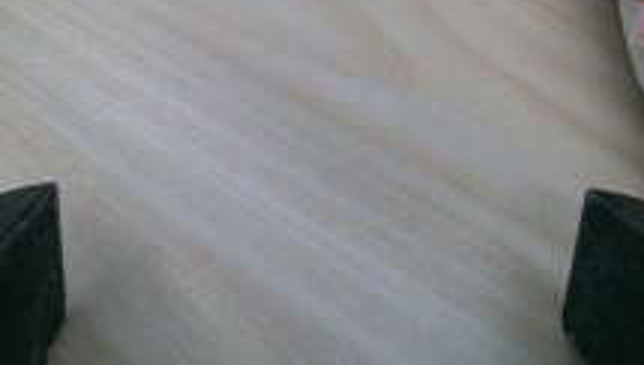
Operator: depth from camera for the spot at 61,10
Robot: Estimated at 12.9 cm.
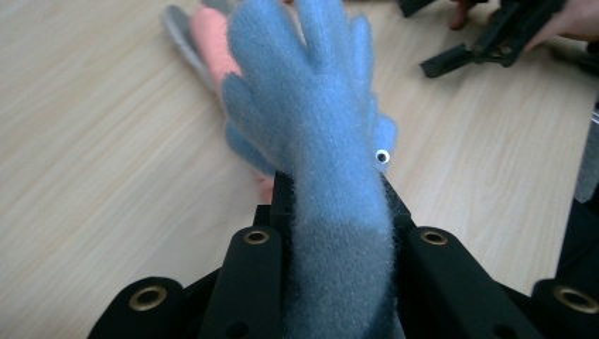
Operator: depth from camera for the blue glove @ 321,133
Robot: Estimated at 8.1 cm.
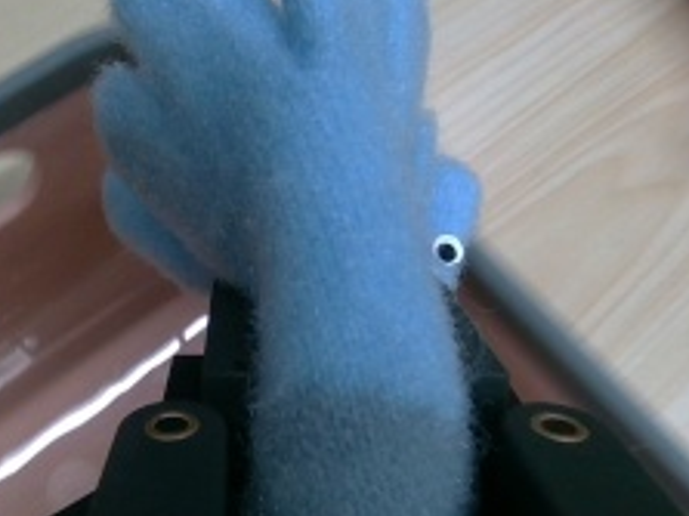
Operator: depth from camera for the fuzzy blue glove @ 313,199
Robot: Estimated at 8.2 cm.
